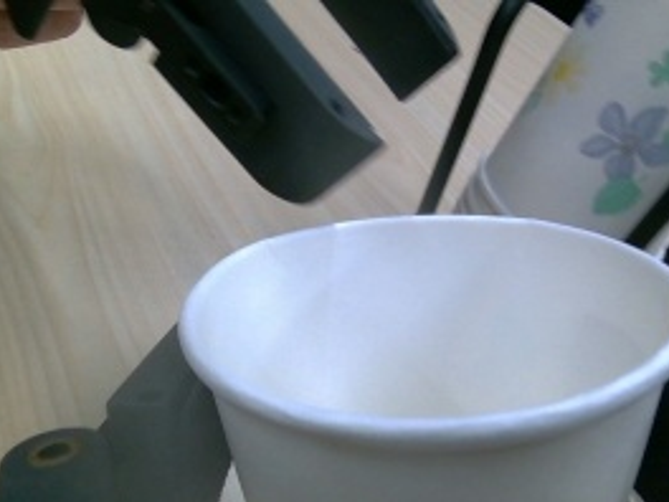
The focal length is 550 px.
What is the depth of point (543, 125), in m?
0.165
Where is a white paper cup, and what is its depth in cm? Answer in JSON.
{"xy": [437, 356], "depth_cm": 10.7}
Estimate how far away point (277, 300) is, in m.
0.091
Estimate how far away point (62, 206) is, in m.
0.224
